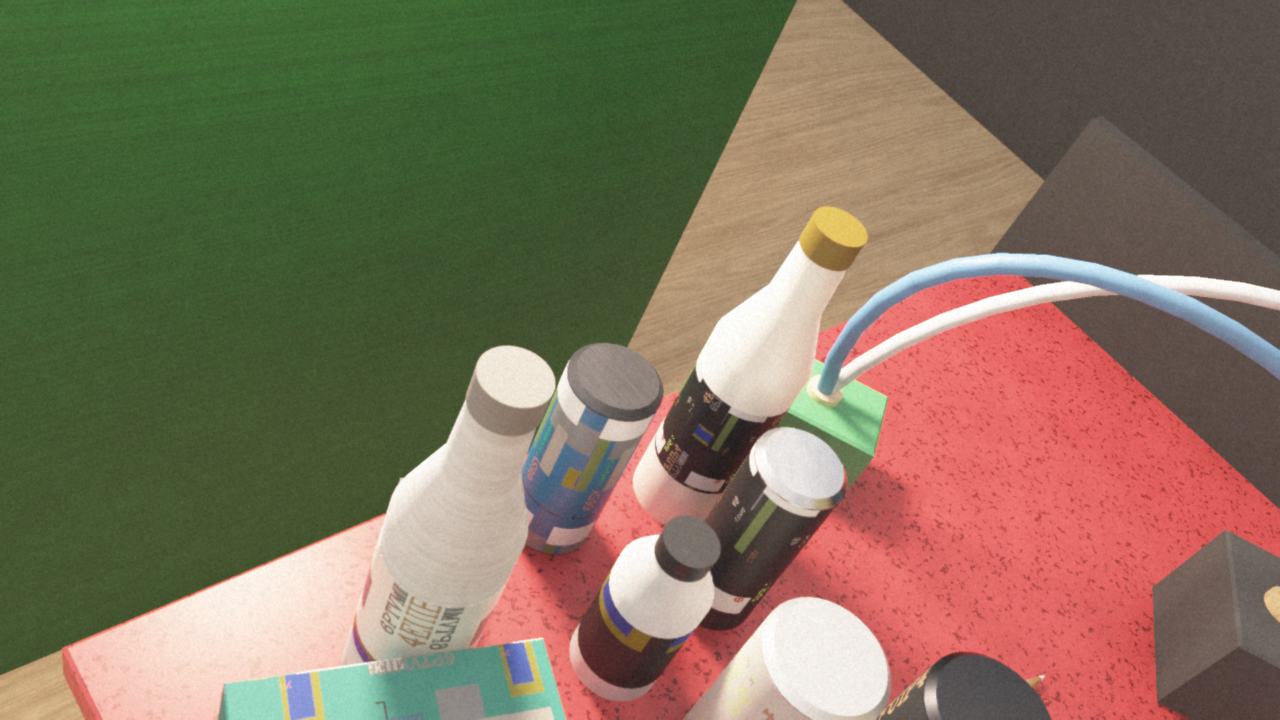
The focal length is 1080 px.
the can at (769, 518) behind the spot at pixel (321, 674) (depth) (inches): 3.9
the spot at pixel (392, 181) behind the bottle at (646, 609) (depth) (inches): 17.1
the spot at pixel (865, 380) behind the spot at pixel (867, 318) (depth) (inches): 8.2
